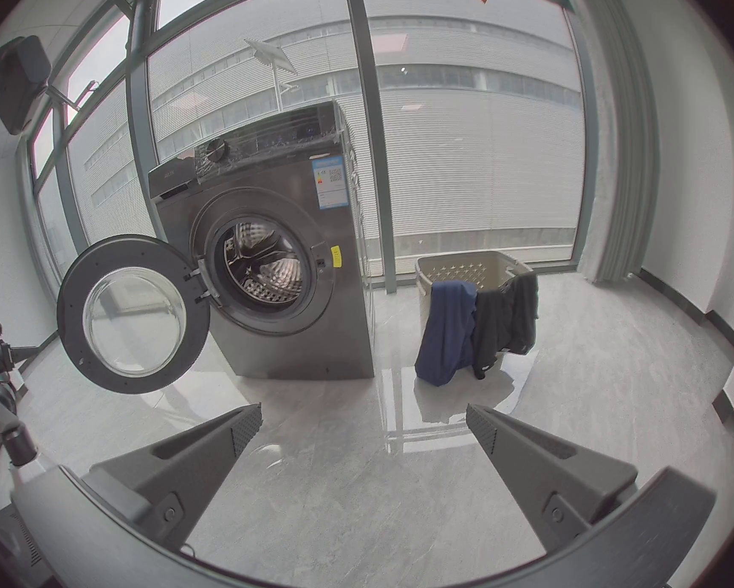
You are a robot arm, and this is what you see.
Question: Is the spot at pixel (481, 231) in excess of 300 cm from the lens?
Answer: no

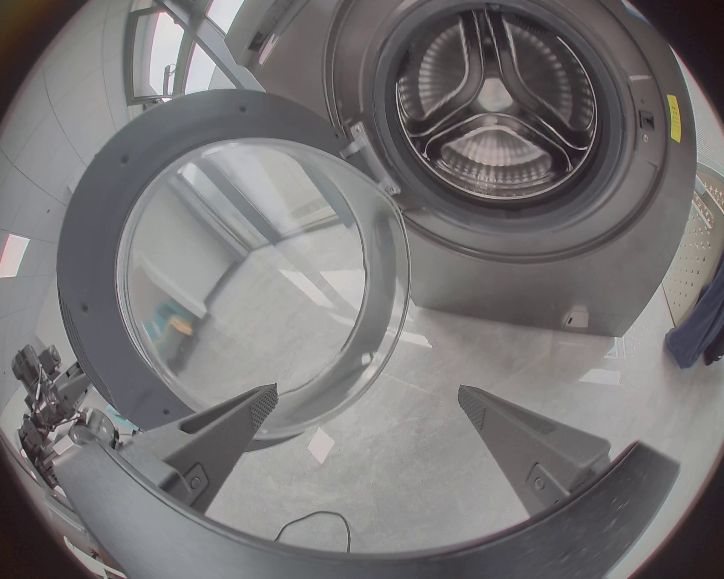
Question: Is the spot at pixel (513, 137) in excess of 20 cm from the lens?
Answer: yes

